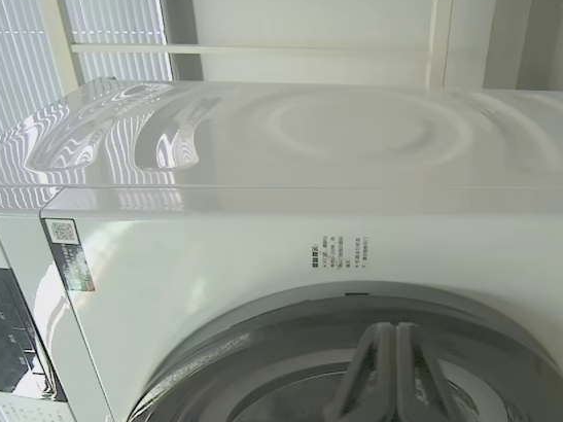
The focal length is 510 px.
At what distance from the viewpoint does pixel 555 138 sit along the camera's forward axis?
22.54 inches

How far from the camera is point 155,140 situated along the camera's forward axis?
58.4cm

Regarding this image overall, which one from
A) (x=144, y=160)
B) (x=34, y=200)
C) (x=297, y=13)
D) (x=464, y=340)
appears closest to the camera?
(x=464, y=340)

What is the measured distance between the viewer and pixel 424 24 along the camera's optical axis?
127.4cm

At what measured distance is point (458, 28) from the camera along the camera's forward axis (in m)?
1.296

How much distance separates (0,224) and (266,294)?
210 mm

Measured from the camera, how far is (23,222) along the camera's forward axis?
43.5 cm

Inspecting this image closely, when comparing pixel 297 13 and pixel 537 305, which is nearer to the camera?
pixel 537 305

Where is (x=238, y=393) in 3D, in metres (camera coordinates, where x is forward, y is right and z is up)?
(0.482, -0.045, -0.176)

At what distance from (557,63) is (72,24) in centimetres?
112.0

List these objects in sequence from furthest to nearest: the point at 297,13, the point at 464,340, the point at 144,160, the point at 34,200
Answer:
the point at 297,13 → the point at 144,160 → the point at 34,200 → the point at 464,340

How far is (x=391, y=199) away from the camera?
429mm

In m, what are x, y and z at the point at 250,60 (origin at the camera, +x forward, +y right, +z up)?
(1.355, -0.071, 0.365)

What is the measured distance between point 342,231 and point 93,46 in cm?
110.3

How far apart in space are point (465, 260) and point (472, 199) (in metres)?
0.054

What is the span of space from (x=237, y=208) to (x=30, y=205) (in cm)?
16.0

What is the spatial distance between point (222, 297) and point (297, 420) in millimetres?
173

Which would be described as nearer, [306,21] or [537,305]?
[537,305]

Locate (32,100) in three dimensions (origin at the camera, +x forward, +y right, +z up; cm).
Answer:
(148.1, -62.7, 27.1)

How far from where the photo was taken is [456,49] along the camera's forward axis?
1.317 metres

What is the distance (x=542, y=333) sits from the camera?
17.33 inches

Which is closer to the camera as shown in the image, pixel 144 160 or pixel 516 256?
pixel 516 256

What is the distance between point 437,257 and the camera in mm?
417
